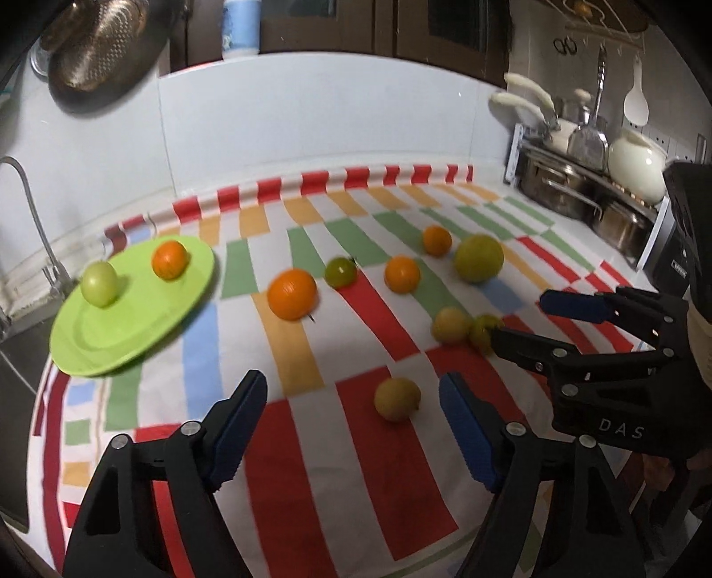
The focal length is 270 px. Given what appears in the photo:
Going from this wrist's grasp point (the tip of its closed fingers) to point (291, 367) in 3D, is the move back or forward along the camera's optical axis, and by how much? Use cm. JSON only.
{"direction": "forward", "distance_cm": 5.0}

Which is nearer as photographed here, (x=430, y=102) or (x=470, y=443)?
(x=470, y=443)

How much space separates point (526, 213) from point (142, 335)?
56.5cm

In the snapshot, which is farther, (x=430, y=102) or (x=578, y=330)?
(x=430, y=102)

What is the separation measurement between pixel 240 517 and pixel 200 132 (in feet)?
1.488

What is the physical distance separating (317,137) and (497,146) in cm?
44.4

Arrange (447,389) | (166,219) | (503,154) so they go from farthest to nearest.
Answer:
(503,154) > (166,219) > (447,389)

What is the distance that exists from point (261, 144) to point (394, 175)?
0.792 feet

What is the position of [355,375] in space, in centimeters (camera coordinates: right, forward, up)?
(0.2, 17.8, -4.9)

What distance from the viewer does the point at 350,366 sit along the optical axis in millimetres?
184

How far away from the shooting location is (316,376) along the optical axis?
17.7cm

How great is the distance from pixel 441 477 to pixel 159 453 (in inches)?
5.42

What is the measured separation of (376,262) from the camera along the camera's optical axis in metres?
0.278

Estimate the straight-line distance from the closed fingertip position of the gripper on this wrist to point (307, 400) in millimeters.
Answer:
51

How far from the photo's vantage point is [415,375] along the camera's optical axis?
0.582ft

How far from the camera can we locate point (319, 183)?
0.418 m

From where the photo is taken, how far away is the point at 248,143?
35.1 cm

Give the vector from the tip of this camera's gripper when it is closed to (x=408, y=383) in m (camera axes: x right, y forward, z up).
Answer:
(0.032, 0.019, -0.012)

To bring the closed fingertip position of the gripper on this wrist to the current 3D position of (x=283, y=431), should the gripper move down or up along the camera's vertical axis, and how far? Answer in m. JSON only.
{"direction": "down", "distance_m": 0.042}

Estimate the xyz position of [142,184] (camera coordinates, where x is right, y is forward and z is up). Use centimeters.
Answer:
(-33.3, 30.8, 18.6)

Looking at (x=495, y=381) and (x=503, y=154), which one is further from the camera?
(x=503, y=154)

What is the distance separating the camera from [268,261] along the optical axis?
0.277 meters

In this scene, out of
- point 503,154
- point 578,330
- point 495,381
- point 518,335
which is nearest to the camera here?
point 518,335

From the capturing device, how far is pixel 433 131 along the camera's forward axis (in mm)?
449

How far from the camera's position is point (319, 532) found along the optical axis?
10.2 centimetres

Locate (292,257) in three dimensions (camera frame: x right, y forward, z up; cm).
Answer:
(-6.4, 28.3, 4.8)

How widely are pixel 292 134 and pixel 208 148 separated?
0.134 metres
